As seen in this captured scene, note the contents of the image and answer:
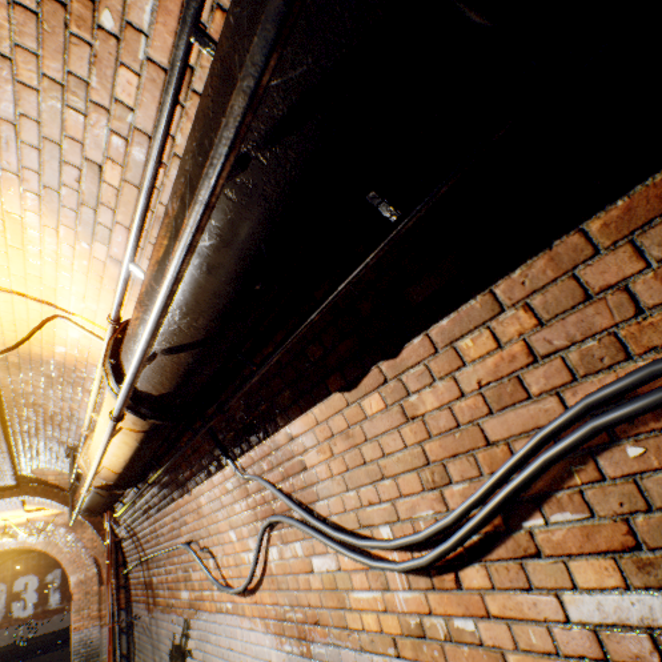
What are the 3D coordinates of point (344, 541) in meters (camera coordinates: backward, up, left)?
(-2.28, -1.12, -0.07)

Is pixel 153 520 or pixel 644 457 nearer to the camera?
pixel 644 457

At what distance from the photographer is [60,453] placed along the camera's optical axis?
6185mm

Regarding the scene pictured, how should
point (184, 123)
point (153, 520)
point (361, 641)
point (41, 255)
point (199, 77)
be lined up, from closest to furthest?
point (199, 77)
point (184, 123)
point (361, 641)
point (41, 255)
point (153, 520)

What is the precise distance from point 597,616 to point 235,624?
10.8ft

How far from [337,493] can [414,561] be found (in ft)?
2.11

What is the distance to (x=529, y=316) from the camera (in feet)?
4.37

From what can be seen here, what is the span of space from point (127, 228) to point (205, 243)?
141 centimetres

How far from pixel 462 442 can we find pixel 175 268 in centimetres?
119

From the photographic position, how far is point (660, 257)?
1063 millimetres

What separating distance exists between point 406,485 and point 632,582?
84 cm

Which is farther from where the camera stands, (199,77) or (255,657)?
(255,657)

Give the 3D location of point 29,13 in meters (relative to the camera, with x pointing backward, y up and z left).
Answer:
(-1.49, 1.13, 1.08)

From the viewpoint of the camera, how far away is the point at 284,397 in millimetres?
2462

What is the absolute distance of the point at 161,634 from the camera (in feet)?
19.3

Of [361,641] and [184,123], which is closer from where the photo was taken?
[184,123]

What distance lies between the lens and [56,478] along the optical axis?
8014 millimetres

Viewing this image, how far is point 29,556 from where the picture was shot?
23.4 m

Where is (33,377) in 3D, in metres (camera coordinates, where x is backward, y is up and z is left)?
(-4.07, -0.45, 2.89)

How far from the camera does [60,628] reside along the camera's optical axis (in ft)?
74.5

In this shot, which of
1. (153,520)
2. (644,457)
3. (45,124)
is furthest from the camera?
(153,520)

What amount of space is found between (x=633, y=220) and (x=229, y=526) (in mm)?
3573

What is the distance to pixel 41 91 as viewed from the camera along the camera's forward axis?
5.64ft
